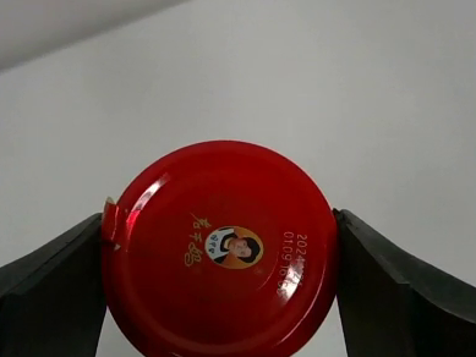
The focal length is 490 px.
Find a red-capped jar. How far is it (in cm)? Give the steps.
Location: (220, 247)
Opposite edges: (103, 260), (337, 260)
Span in pixels = 337 - 103 = 234 px
Actual span ≈ 6.3 cm
Depth = focal length * actual span / span in pixels = 490 * 6.3 / 234 = 13.2 cm
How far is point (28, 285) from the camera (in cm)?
9.1
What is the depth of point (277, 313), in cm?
12.1
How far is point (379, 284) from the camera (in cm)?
9.3
